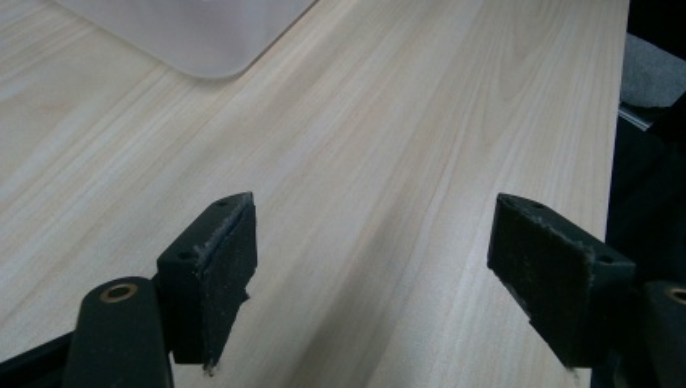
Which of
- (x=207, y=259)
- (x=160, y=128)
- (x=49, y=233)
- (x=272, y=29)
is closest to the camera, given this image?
(x=207, y=259)

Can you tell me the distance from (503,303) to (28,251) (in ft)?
0.583

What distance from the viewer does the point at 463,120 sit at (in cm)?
18.7

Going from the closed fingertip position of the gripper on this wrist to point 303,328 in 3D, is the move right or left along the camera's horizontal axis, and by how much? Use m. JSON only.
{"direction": "left", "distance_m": 0.024}

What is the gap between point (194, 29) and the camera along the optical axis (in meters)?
0.149

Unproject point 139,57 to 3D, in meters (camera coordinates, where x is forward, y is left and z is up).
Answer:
(0.164, 0.095, 0.064)

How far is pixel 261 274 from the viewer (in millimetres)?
131

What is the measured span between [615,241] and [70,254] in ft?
1.085

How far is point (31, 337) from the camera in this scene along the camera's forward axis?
109 mm

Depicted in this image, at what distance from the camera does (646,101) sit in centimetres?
129.8

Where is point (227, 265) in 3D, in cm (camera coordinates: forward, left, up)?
(7.5, 2.4, -1.6)

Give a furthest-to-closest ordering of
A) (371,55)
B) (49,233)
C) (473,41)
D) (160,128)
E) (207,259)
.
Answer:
(473,41), (371,55), (160,128), (49,233), (207,259)

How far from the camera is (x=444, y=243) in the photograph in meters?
0.151

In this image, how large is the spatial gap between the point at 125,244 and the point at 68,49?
102 mm

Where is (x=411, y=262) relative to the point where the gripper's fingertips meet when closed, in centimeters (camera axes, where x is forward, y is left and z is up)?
(3.2, -1.8, -2.2)

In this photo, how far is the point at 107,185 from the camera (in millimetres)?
134

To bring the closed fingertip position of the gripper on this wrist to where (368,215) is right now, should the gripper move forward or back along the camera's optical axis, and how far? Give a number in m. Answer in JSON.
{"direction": "forward", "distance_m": 0.038}

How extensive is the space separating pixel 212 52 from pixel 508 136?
0.506ft

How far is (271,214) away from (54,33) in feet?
0.441

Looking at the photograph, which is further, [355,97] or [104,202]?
[355,97]

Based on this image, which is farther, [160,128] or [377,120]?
[377,120]

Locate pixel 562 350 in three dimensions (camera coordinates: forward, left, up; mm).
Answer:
(71, -45, -32)

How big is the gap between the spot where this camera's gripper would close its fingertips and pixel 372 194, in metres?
0.043

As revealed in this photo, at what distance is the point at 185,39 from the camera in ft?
0.504

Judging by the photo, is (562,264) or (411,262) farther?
(411,262)

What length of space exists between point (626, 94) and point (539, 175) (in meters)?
1.515

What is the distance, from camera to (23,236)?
121mm
